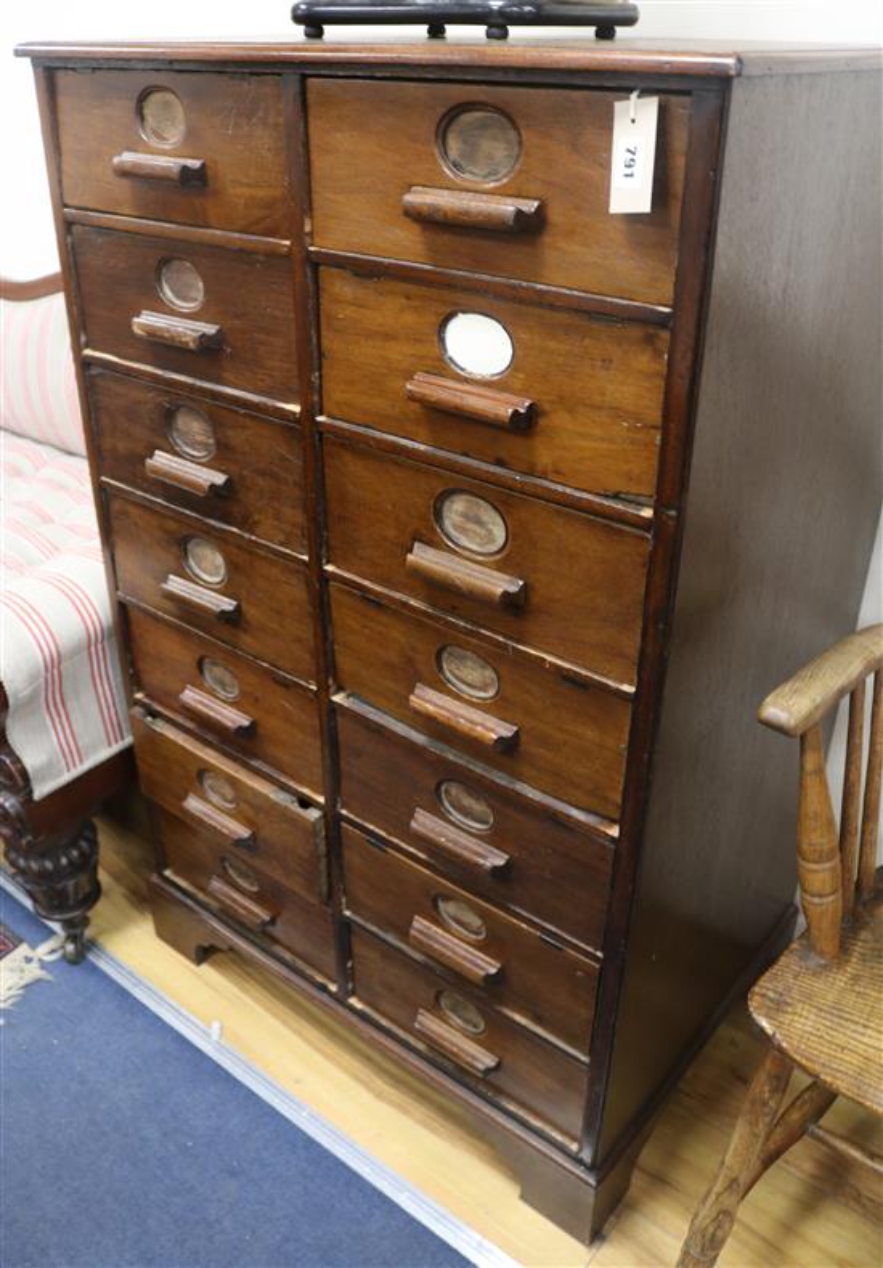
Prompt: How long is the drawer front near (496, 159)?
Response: roughly 0.32 meters

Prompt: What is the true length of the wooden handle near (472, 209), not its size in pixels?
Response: roughly 0.12 meters

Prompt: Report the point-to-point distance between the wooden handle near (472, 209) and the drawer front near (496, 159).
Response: roughly 0.05 meters

